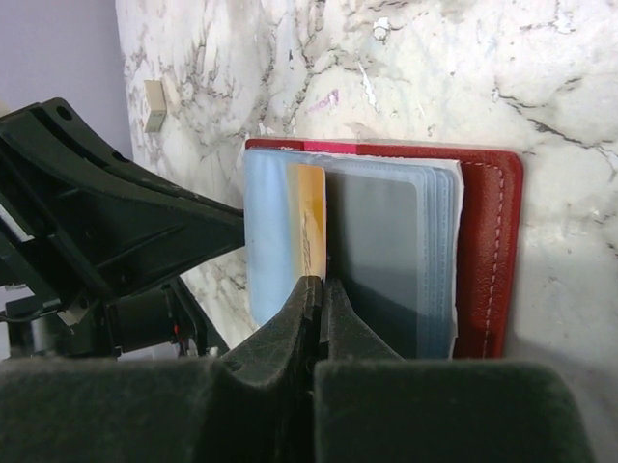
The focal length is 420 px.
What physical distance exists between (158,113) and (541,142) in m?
0.38

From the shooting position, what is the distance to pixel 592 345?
3.30 inches

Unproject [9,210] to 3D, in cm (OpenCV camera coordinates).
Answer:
(-13.1, -0.9, 19.1)

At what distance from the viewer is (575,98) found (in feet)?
0.26

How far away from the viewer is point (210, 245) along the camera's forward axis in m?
0.23

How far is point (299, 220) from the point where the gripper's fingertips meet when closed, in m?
0.03

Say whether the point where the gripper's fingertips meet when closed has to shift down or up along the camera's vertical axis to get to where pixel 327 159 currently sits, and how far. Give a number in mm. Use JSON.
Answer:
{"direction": "up", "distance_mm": 46}

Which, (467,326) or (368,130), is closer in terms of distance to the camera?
(467,326)

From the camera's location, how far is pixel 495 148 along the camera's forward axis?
0.10 metres

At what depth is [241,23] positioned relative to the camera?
0.22 meters

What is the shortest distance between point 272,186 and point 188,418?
16.0 centimetres

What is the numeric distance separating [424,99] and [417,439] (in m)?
0.10

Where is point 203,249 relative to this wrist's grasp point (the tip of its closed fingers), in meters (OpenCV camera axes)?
(-0.061, -0.010, 0.076)

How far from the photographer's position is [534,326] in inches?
3.75

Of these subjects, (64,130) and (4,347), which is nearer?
(64,130)

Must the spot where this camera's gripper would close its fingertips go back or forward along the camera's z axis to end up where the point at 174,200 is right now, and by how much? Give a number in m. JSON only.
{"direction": "forward", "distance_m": 0.065}

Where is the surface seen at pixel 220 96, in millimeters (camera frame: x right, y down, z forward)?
(-55, -84, 265)

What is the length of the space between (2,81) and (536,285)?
70.6 centimetres

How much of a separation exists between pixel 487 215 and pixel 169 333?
0.42 m

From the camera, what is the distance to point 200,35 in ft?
0.93

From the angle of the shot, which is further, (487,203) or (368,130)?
(368,130)

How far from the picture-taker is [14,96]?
595 mm

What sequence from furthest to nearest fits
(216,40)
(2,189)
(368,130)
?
1. (216,40)
2. (2,189)
3. (368,130)

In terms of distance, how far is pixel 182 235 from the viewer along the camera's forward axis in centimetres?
21.9

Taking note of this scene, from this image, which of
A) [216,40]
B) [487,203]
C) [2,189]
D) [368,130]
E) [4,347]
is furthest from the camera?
[4,347]

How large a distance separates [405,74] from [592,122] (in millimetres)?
57

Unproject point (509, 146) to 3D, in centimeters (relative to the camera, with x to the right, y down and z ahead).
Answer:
(4.7, -2.0, 9.5)
